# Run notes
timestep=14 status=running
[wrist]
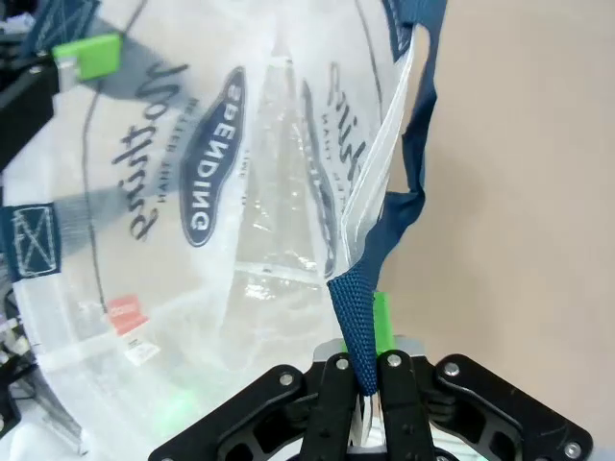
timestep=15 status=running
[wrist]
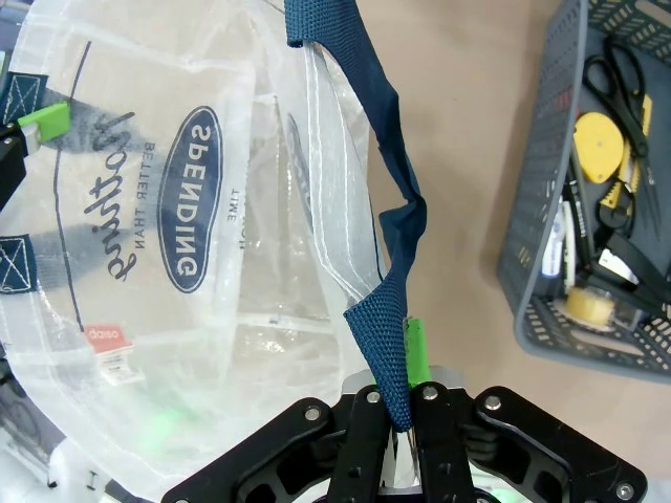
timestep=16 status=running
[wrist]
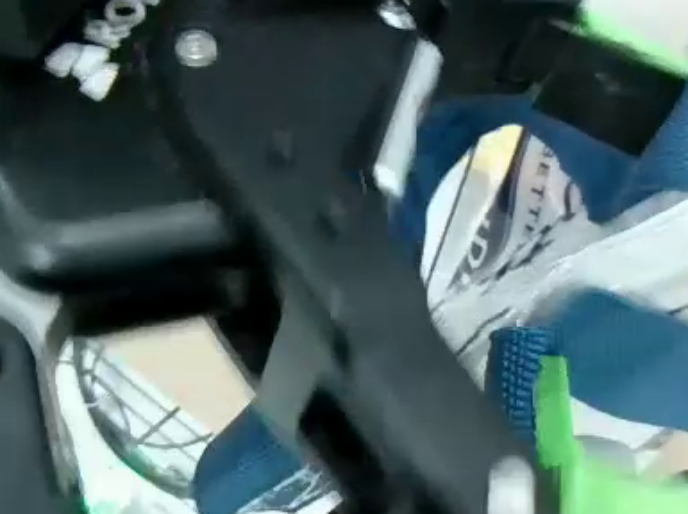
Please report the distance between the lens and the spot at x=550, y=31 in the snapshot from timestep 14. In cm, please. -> The estimated depth of the spot at x=550, y=31 in the snapshot from timestep 14 from the camera is 27.1 cm.
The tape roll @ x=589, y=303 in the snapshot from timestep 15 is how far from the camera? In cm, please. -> The camera is separated from the tape roll @ x=589, y=303 in the snapshot from timestep 15 by 28.3 cm.
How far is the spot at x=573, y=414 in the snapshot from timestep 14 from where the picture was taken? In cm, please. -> The spot at x=573, y=414 in the snapshot from timestep 14 has a depth from the camera of 31.0 cm.
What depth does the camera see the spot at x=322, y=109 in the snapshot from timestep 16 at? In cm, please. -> The range from the camera to the spot at x=322, y=109 in the snapshot from timestep 16 is 9.0 cm.
